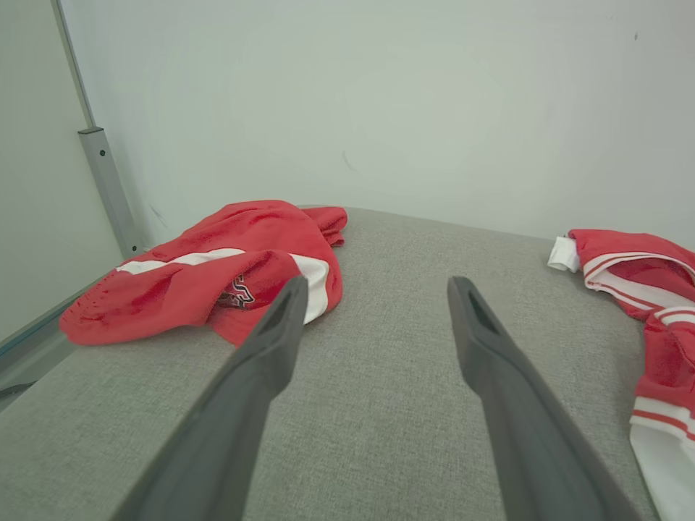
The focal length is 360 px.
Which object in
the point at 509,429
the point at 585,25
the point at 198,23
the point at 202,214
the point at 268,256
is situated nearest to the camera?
the point at 509,429

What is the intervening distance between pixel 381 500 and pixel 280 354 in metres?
0.129

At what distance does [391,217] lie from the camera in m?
0.447

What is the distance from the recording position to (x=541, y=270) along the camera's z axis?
32.6cm

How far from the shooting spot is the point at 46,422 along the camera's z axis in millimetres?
211

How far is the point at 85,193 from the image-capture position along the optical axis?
27.17 inches

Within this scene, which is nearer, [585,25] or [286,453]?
[286,453]

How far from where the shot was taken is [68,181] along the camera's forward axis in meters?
0.658

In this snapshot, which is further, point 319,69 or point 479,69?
point 319,69

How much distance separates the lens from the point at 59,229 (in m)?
0.657

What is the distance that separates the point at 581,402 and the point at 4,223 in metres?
0.795

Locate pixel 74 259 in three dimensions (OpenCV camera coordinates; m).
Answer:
(-0.514, -0.002, 0.690)

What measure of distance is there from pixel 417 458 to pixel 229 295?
16.3 centimetres

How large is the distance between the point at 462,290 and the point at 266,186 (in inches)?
24.60

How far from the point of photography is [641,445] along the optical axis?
0.171 metres

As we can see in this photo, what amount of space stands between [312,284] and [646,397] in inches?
8.36

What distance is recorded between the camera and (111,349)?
261 millimetres

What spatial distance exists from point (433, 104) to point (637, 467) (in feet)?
1.641

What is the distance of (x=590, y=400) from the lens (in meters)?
0.198

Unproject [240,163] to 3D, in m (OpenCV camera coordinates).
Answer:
(-0.194, -0.178, 0.668)

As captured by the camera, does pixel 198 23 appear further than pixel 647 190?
Yes

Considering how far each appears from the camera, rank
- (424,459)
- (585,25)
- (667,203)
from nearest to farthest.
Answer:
(424,459) < (585,25) < (667,203)

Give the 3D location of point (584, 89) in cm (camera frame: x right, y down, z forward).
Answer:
(32.2, -23.4, 45.5)
